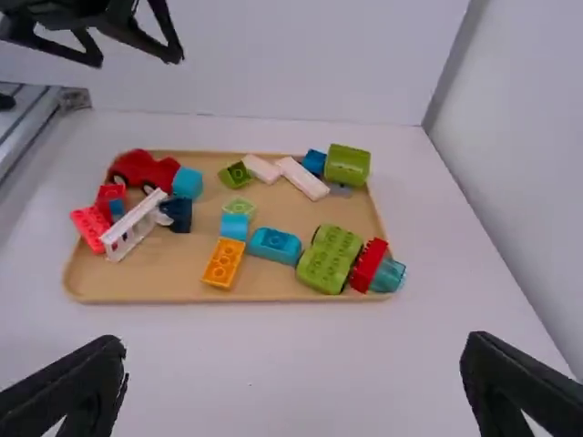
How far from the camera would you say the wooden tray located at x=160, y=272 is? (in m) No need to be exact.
It's 0.41 meters away.
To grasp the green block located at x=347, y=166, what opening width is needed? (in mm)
The green block located at x=347, y=166: about 64 millimeters.
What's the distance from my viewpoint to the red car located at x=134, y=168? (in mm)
The camera is 485 millimeters from the red car located at x=134, y=168.
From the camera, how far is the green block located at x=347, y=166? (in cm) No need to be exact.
It's roughly 53 centimeters from the lens.
